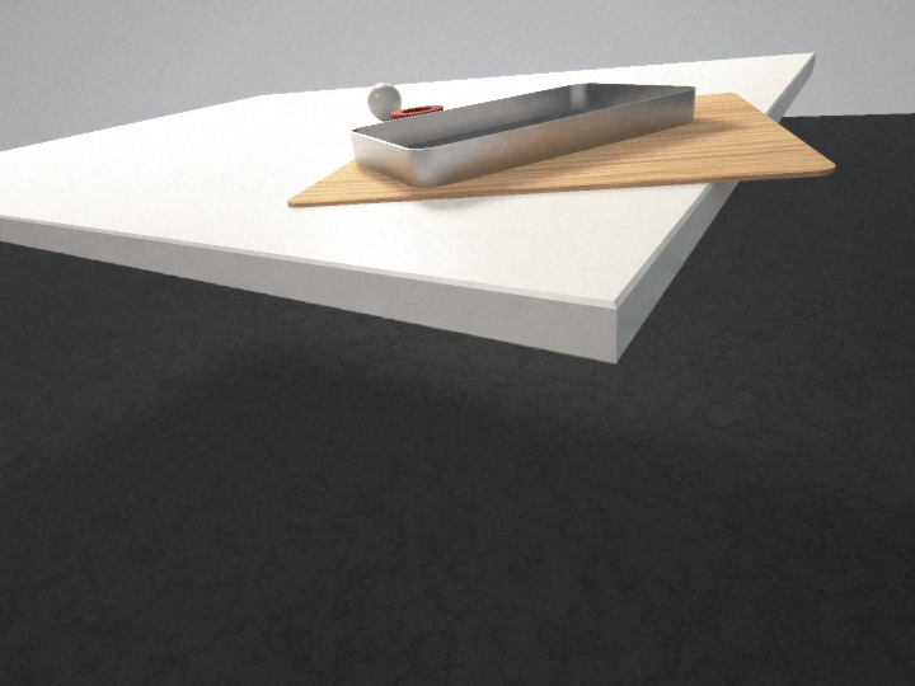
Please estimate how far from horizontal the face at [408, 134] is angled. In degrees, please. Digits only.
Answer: 90
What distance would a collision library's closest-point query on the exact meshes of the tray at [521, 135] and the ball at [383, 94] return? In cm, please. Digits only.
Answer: 18
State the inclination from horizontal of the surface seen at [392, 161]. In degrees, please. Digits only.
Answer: 90
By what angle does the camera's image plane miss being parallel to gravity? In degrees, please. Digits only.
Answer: 29
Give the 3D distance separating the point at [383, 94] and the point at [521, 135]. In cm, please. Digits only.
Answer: 34
